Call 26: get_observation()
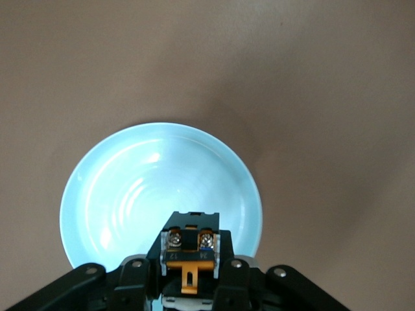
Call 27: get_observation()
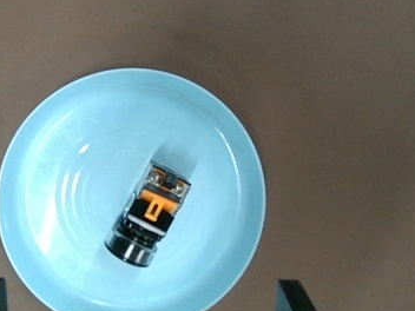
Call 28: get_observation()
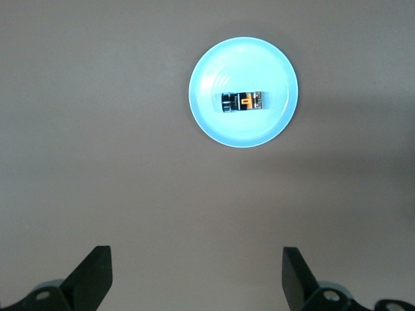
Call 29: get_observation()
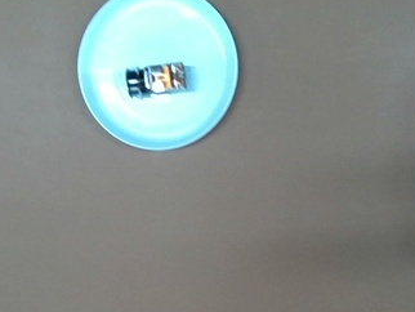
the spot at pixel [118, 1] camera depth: 589 millimeters
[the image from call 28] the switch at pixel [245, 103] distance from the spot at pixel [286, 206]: 211 millimeters
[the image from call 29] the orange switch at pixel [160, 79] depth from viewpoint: 579 millimeters
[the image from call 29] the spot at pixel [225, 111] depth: 606 millimeters
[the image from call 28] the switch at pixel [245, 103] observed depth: 479 millimeters
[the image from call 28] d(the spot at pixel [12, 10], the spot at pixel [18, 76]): 118 millimeters
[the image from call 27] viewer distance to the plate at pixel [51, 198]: 314 millimeters
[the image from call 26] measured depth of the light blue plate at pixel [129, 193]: 239 millimeters
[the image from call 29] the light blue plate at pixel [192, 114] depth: 601 millimeters
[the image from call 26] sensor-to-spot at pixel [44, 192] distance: 239 millimeters
